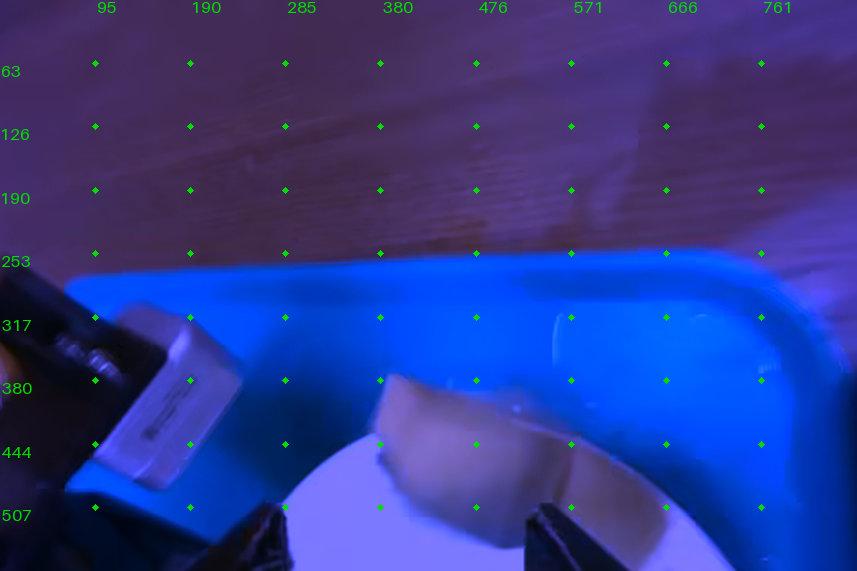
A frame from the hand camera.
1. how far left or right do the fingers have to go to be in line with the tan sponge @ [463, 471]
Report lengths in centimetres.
1.8 cm to the right
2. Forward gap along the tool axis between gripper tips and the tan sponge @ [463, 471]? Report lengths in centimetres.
7.2 cm
